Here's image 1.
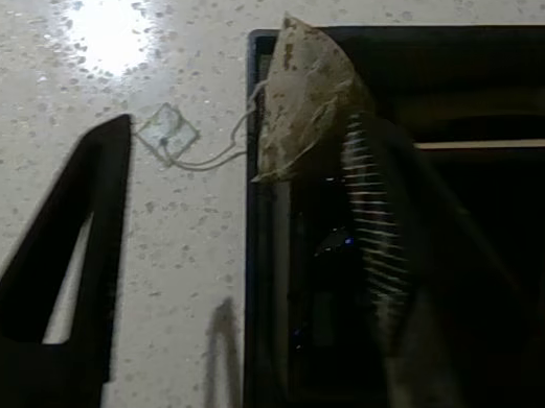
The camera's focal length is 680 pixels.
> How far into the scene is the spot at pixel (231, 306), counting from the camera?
Approximately 11.4 in.
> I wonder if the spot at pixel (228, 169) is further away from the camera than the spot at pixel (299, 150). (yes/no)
Yes.
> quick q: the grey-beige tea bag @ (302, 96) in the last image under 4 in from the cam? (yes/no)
No.
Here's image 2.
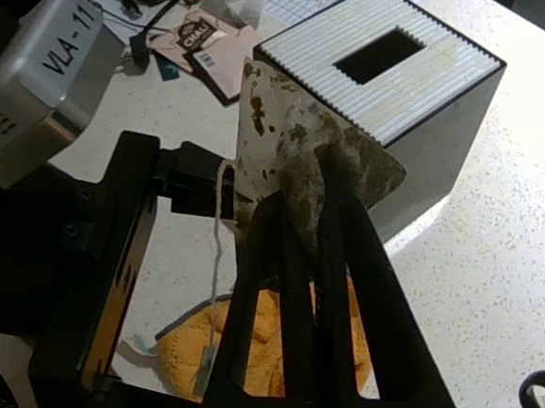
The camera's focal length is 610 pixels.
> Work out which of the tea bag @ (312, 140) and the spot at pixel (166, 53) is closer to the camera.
The closer one is the tea bag @ (312, 140).
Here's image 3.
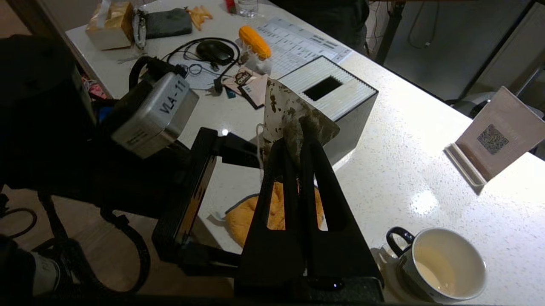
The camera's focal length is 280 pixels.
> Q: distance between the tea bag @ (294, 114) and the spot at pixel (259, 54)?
Just about 27.0 in.
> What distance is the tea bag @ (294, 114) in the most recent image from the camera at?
About 4.4 in.
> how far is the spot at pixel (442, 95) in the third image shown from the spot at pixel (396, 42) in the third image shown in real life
Roughly 17.0 in in a straight line.
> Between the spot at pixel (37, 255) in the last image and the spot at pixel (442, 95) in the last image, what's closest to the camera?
The spot at pixel (37, 255) in the last image is closer.
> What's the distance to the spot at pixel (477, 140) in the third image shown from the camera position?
Approximately 20.5 in.
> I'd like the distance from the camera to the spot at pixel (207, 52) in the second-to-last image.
Looks like 27.1 in.
